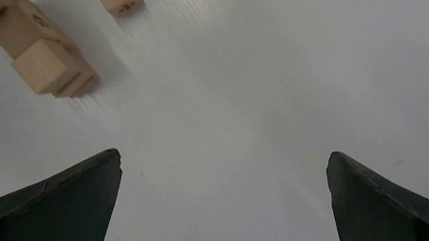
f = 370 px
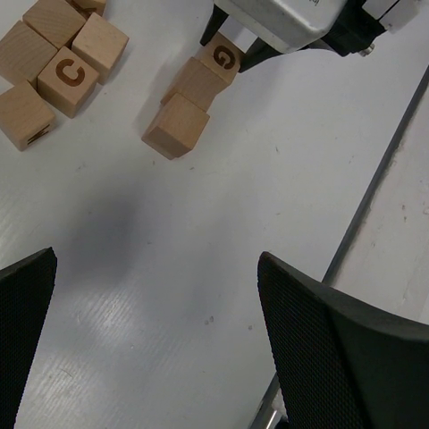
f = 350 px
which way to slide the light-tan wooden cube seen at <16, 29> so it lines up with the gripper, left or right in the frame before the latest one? Right
